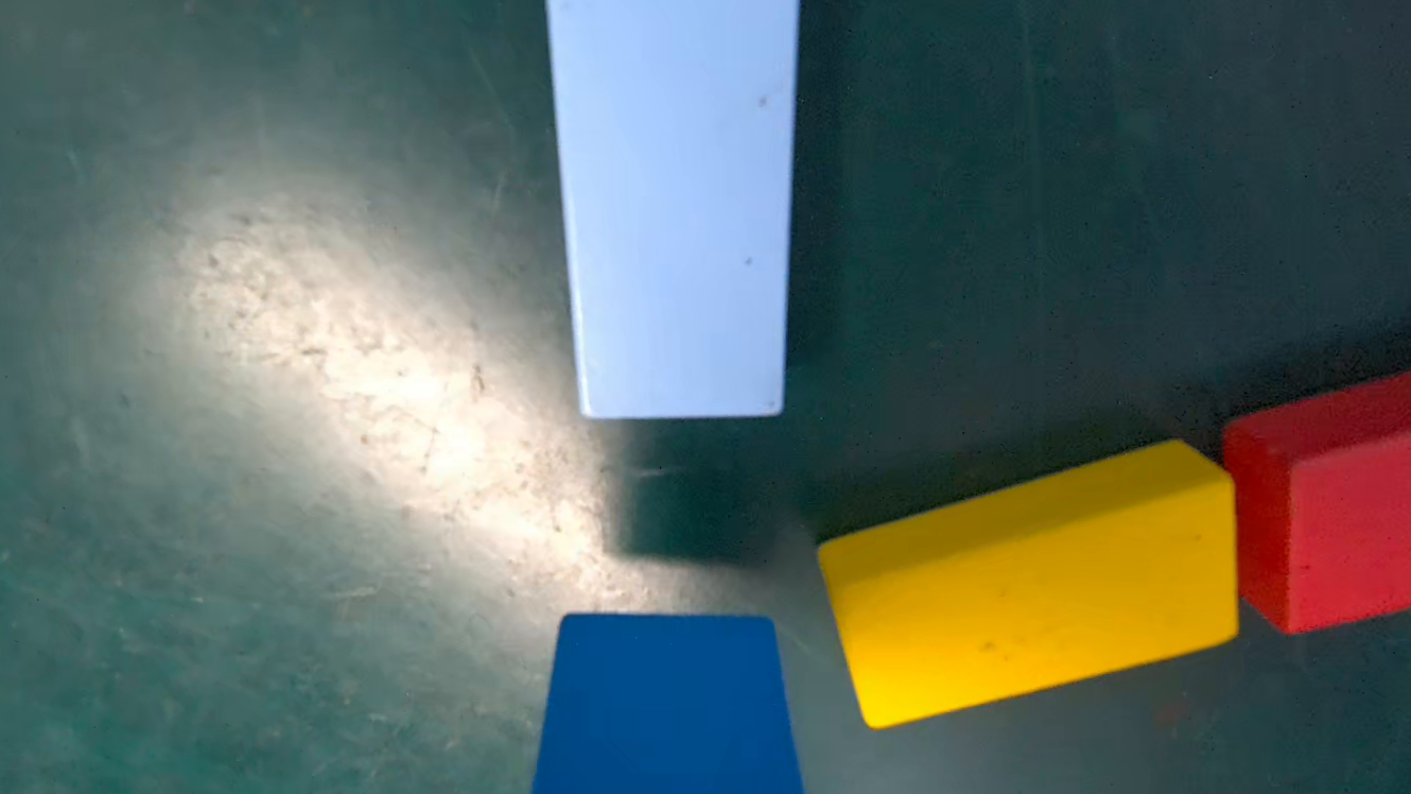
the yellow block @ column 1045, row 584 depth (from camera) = 11 centimeters.
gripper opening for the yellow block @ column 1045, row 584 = 3 centimeters.
